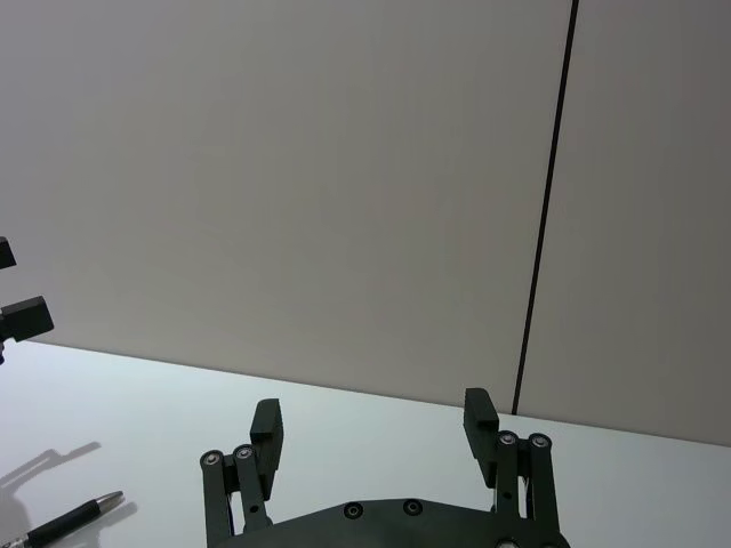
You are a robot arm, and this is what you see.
**Question:** From this vantage point, how far off is the surface at column 515, row 311 (m)?
**Answer:** 0.386 m

**Question:** The surface at column 408, row 51 is how far from the camera (m)?
**Answer:** 0.334 m

**Question:** How far is the surface at column 466, row 355 from where the picture was taken (m)?
**Answer:** 0.412 m

**Question:** Camera distance of the surface at column 159, row 22 (m)?
**Answer:** 0.370 m

**Question:** If I'm looking through this camera, how far away is the surface at column 328, row 476 (m)?
**Answer:** 0.363 m

**Question:** Does the surface at column 641, row 507 sit beyond the 0.44 m mark from the camera? (yes/no)
**Answer:** no

**Question:** Say the depth of the surface at column 264, row 234. In m, please.
**Answer:** 0.416 m

